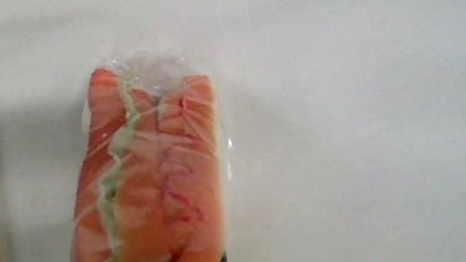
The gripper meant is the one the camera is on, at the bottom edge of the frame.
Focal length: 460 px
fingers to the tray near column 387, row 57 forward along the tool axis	6.2 centimetres
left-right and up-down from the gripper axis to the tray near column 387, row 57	Right 10.0 centimetres, up 6.8 centimetres
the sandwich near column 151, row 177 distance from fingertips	5.5 centimetres
